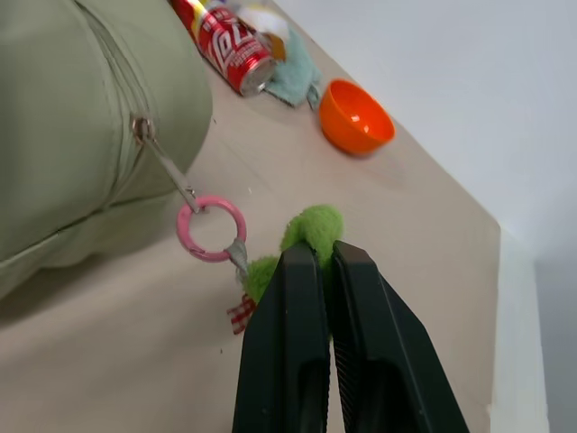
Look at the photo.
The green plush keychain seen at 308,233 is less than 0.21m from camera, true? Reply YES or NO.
YES
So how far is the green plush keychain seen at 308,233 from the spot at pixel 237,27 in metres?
about 0.364m
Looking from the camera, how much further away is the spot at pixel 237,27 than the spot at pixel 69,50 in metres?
about 0.263m
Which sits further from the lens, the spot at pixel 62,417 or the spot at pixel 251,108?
the spot at pixel 251,108
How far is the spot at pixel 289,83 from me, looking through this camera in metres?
about 0.463m
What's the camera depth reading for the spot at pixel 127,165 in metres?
about 0.142m
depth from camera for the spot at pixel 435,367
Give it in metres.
about 0.062m
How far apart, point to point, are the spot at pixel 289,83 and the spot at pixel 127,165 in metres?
about 0.362m
